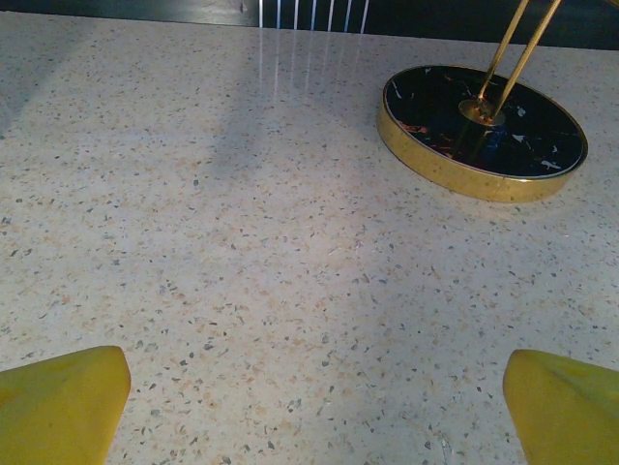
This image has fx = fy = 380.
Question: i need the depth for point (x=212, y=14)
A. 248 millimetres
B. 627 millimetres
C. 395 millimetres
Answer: C

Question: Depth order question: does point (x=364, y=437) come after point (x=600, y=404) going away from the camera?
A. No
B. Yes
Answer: B

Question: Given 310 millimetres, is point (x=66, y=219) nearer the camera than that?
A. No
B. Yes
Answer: B

